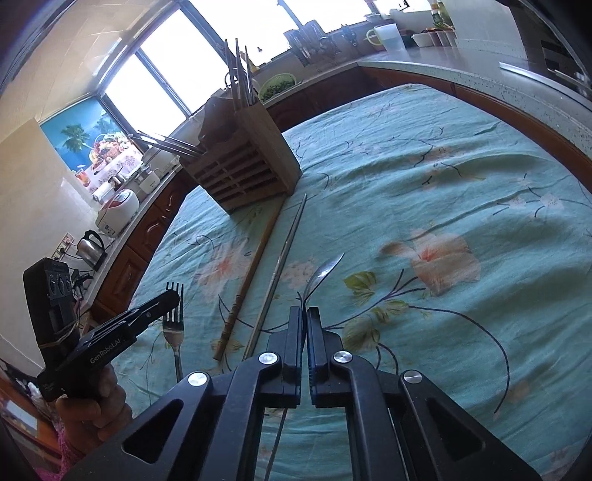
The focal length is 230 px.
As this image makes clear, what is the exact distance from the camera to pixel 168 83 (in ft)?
4.669

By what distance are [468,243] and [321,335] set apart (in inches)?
5.04

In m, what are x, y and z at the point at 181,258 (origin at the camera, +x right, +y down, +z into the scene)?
(-0.220, 0.010, 0.380)

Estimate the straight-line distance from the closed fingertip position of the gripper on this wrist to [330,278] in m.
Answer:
0.064

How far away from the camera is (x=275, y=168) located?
287 mm

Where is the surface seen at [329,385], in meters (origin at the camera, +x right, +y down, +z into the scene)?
(0.010, 0.046, 0.069)

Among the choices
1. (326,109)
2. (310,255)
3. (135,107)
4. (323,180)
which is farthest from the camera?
(135,107)

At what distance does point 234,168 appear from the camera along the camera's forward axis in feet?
0.977

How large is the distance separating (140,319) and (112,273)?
1048 millimetres

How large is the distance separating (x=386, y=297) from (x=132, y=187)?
2.075 meters

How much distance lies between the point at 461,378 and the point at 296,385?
0.314 feet

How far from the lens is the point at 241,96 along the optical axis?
23.7 centimetres

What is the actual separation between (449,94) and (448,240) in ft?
1.403

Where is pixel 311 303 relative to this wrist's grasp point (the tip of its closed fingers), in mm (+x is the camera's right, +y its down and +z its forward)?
(8, 3, 51)

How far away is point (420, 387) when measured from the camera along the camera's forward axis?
5.8 cm

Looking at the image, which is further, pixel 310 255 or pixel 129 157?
pixel 129 157

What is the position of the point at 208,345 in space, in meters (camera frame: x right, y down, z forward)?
(-0.096, 0.095, 0.209)

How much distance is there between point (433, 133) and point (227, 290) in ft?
1.086

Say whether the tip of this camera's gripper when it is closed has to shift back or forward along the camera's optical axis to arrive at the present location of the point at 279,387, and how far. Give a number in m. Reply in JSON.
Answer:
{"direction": "back", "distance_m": 0.060}

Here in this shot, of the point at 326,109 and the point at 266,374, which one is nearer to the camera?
the point at 266,374

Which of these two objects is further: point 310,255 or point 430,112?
point 430,112

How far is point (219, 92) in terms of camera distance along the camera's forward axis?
4.848 feet

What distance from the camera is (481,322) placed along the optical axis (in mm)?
100

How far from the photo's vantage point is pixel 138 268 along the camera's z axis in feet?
3.268

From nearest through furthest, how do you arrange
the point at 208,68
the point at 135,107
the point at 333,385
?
1. the point at 333,385
2. the point at 208,68
3. the point at 135,107

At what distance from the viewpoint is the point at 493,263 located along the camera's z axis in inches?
4.49

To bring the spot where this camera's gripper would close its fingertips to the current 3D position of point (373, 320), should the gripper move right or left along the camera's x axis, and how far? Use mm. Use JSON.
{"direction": "right", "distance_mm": 48}
